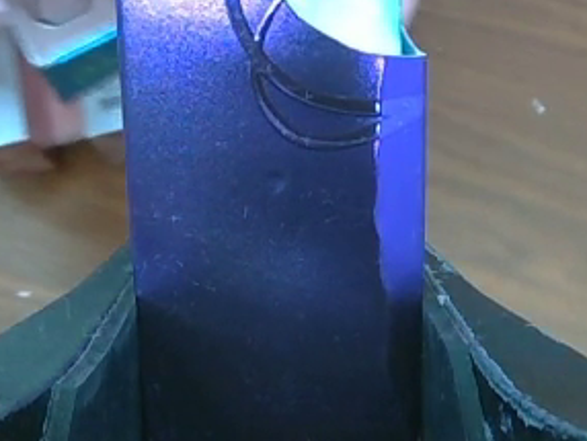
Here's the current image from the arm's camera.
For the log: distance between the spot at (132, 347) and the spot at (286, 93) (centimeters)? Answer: 3.8 centimeters
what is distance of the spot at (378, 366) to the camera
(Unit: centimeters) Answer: 10.9 centimeters
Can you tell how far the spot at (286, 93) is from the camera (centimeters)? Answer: 10.3 centimeters
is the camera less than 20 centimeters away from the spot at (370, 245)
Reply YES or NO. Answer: YES
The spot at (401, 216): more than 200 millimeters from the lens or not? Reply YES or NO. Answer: NO
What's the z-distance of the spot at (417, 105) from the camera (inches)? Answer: 4.1 inches
